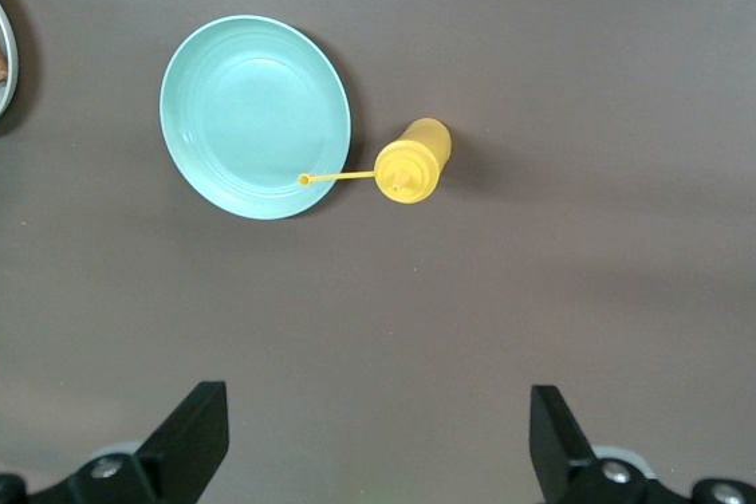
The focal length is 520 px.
Is the mint-green plate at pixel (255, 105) sitting left or right of the fingertips?
Left.
Give the along-axis distance from the fingertip plane to the mint-green plate.
About 377 mm.
